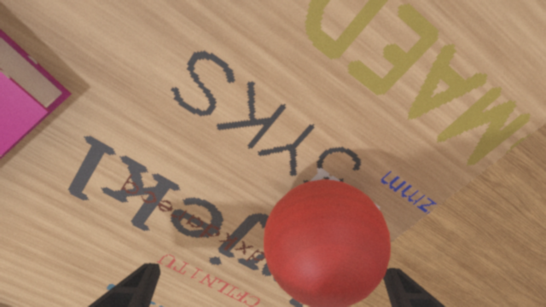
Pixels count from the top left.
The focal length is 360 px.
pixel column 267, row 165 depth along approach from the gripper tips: 0.014 m
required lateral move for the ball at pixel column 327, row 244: right
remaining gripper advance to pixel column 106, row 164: 0.015 m
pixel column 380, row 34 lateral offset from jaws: right: 0.030 m
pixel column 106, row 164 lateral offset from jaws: left: 0.058 m
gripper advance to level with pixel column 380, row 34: 0.013 m
